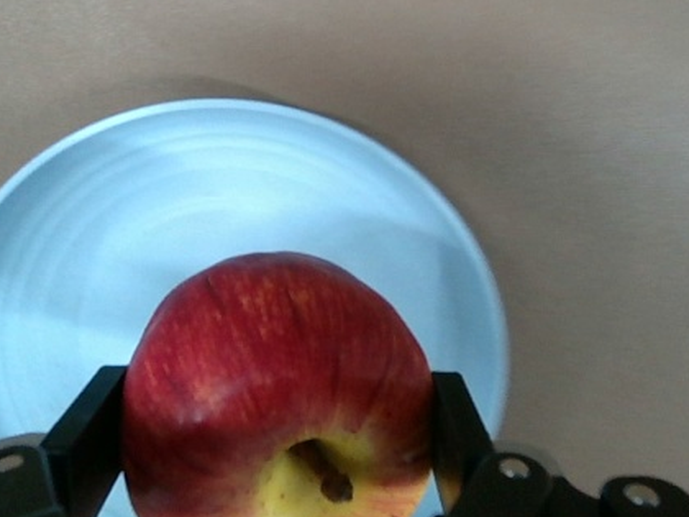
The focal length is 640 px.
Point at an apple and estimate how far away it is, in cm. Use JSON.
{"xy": [276, 396], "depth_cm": 11.8}
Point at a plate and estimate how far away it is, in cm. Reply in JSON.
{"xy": [171, 187], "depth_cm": 22.2}
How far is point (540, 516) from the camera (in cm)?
9.9
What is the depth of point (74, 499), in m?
0.122
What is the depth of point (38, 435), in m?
0.123
